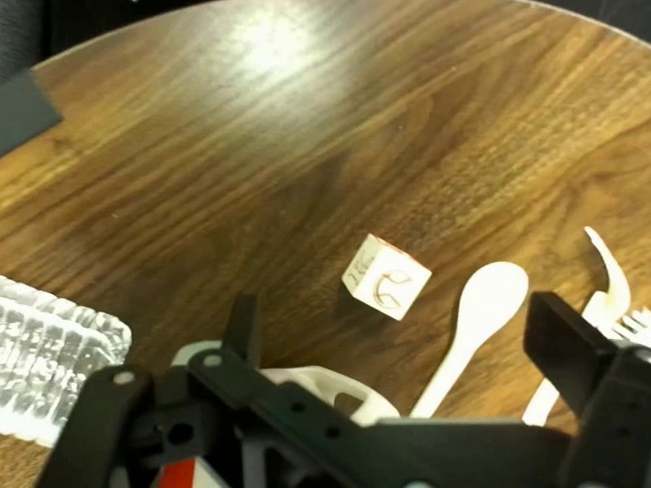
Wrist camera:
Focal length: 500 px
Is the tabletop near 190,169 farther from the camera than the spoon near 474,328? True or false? false
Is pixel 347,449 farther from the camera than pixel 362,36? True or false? false
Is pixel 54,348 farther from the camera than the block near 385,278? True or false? false
